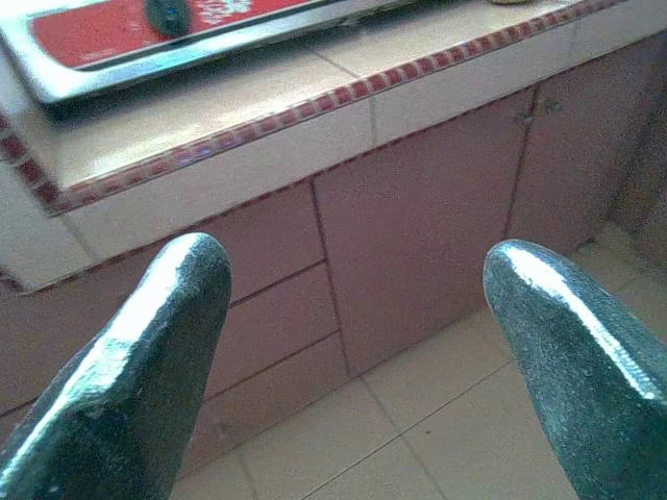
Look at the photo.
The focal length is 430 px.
| larger camera distance the point at [573, 354] or the point at [62, 264] | The point at [62, 264] |
| front-most of the point at [512, 338], the point at [327, 427] | The point at [512, 338] |
| range to the point at [347, 60] | 44 centimetres |
| the point at [241, 382] depth from viewpoint | 69 centimetres |
| viewer distance to the point at [196, 188] | 37 centimetres |
| estimated 3D distance, the point at [62, 264] to the point at [512, 338] | 37 centimetres |
| distance the point at [573, 354] to the point at [196, 188] | 35 centimetres |
| Euclidean the point at [347, 60]–the point at [327, 427] | 68 centimetres |
